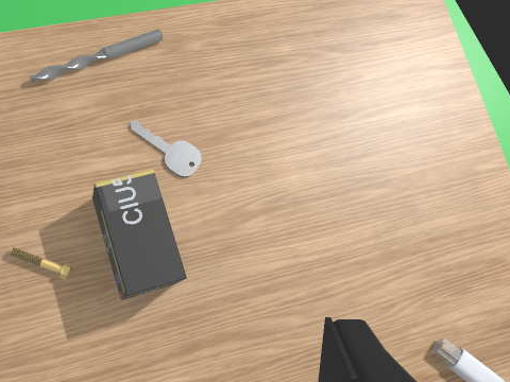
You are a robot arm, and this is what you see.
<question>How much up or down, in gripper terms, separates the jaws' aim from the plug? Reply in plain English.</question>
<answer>In end-effector coordinates, the vertical delta from the gripper's pointing axis to the plug is 19.1cm down.</answer>
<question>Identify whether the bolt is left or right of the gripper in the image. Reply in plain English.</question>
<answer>Relative to the gripper, the bolt is on the left.</answer>
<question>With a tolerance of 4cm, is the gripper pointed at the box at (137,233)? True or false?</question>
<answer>false</answer>
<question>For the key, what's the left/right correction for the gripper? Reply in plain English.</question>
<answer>The lateral offset of the key from the gripper fingertips is 0.9cm right.</answer>
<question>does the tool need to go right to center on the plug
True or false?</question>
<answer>true</answer>
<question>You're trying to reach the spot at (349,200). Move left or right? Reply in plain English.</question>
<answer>To grasp the spot at (349,200), the jaws have to slide right.</answer>
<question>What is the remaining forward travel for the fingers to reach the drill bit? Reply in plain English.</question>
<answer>To be level with the drill bit, the gripper must still advance 33.9cm.</answer>
